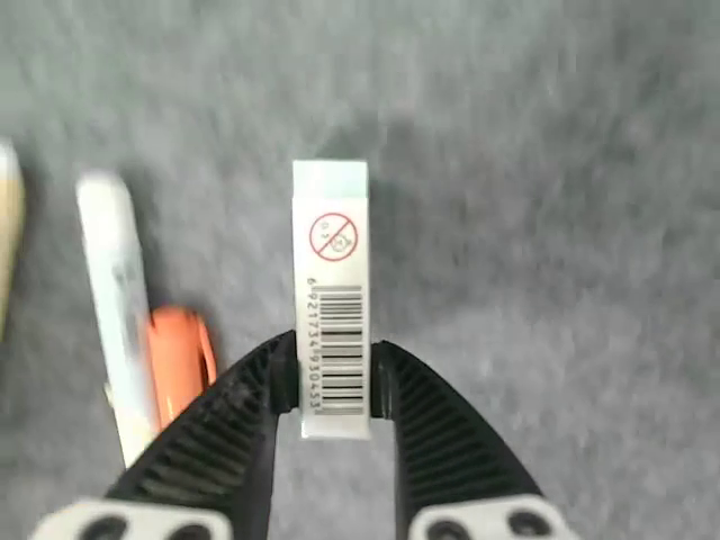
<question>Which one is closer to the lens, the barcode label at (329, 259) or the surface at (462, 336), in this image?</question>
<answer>The barcode label at (329, 259)</answer>
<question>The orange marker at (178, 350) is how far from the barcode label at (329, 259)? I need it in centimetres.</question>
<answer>Approximately 5.5 centimeters</answer>
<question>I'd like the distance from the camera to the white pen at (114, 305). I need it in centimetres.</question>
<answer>Approximately 13.1 centimeters</answer>
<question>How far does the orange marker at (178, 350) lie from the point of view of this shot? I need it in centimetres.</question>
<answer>Approximately 13.5 centimeters</answer>
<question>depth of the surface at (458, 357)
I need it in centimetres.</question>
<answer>Approximately 14.7 centimeters</answer>
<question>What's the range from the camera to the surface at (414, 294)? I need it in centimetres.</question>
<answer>Approximately 14.0 centimeters</answer>
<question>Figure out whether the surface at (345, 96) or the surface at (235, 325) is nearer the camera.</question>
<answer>The surface at (345, 96)</answer>
